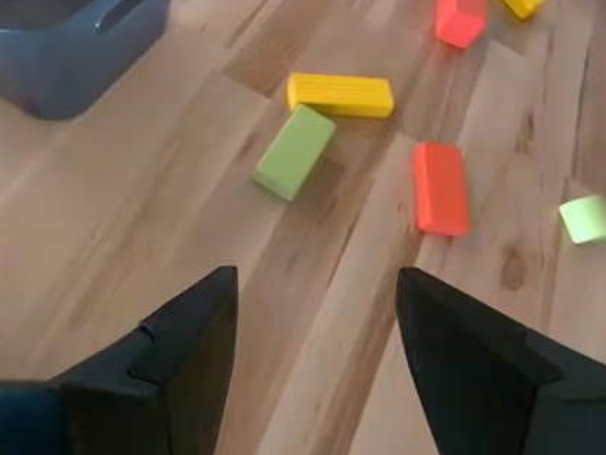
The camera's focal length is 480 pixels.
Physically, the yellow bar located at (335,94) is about 7.4 centimetres in length.
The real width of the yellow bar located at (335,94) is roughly 2.7 centimetres.
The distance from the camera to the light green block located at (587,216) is 32.8 centimetres.
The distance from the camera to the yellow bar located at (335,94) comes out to 32.0 centimetres.
